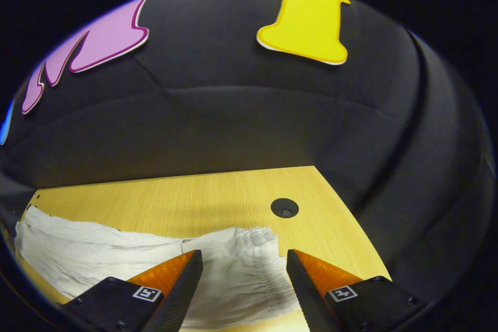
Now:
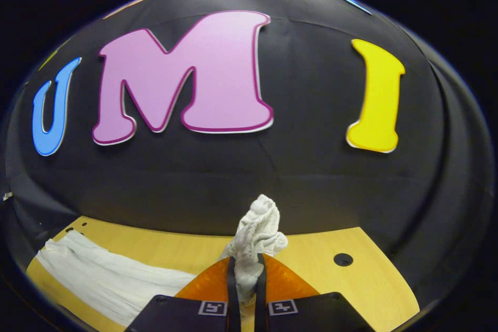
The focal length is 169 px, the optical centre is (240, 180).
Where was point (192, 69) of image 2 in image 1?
moved
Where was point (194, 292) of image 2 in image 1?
on the gripper
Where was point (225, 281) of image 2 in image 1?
on the gripper
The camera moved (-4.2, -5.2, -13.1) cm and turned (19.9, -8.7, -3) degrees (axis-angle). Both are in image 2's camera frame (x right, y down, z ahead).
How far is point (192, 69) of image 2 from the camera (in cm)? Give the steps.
Match in image 1: it moved, so can't triangulate
Depth by eye ≈ 22.0 cm
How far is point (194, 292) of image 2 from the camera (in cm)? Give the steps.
Match in image 1: it moves with the camera, so can't triangulate
Depth by eye ≈ 7.4 cm
